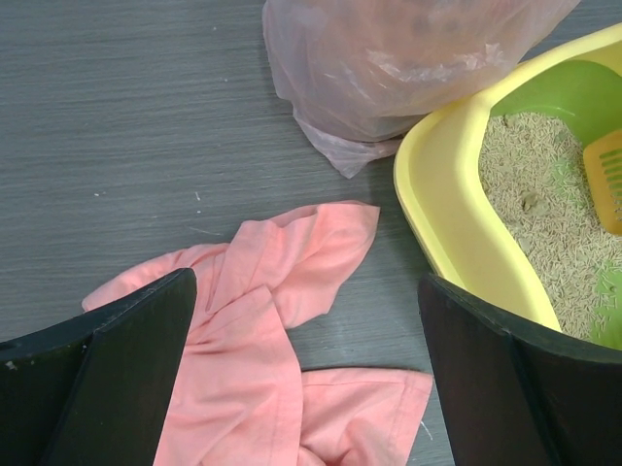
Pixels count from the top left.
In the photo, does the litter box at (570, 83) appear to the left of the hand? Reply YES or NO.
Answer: NO
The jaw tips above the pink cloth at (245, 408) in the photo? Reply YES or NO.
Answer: YES.
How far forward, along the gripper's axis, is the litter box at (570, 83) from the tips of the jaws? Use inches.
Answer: Roughly 11.5 inches ahead of the tips.
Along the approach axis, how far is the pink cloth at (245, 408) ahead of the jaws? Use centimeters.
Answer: 1.1 centimeters or so.
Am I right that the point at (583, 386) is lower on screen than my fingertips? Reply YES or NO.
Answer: YES.
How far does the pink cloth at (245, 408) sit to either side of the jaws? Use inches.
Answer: Around 2.2 inches left.
